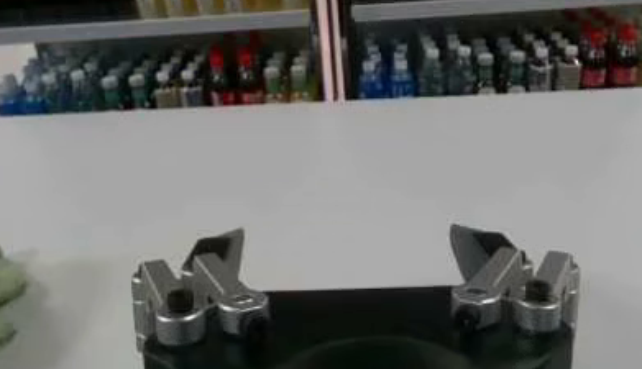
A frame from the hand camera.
[request] Let me know the depth of the spot at pixel (294, 64).
[reply] Around 1.42 meters
[request] How far is the spot at pixel (263, 17) from where the picture was taken?
[reply] Around 1.29 meters
[request] distance from camera to the spot at pixel (179, 84)?
[reply] Around 1.42 meters
[request] From the camera, how far is the spot at pixel (462, 50)?
[reply] Around 1.31 meters
[request] How far is the spot at pixel (394, 61) from me, looking through this camera?
[reply] Around 1.37 meters
[request] How far is the spot at pixel (247, 82) from where the picture was taken?
[reply] Around 1.38 meters
